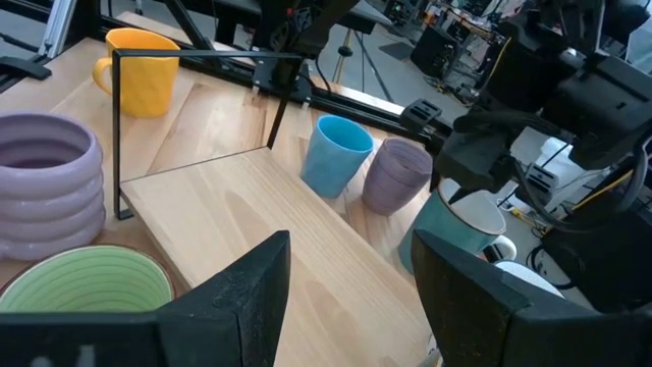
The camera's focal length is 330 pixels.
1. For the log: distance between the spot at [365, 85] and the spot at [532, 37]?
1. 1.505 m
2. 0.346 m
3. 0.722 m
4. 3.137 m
4
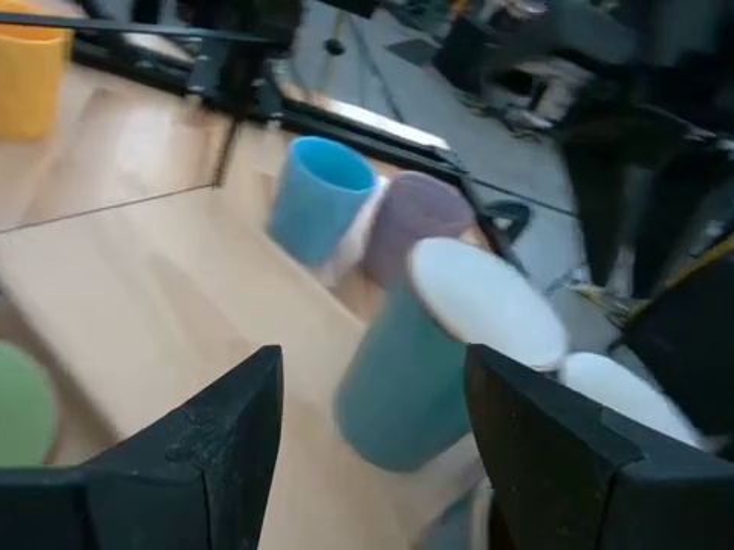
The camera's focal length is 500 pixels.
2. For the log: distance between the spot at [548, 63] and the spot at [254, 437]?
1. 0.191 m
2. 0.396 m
1
